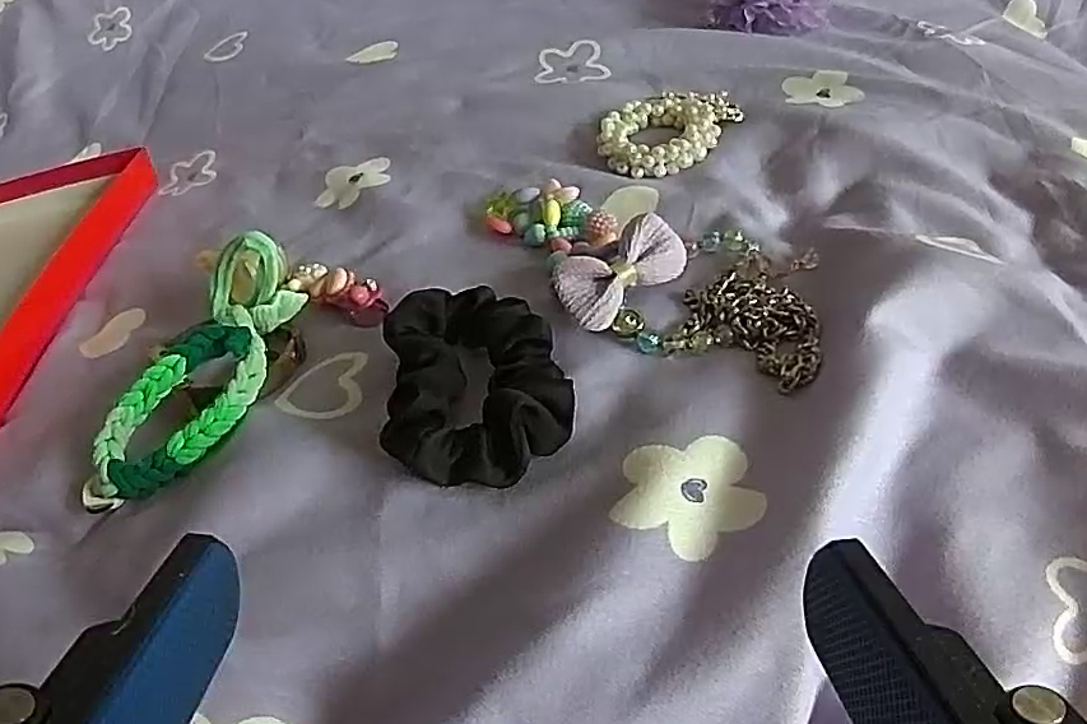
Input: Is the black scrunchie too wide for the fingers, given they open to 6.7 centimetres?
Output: Nope.
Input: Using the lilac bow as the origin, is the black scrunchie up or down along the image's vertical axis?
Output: Down.
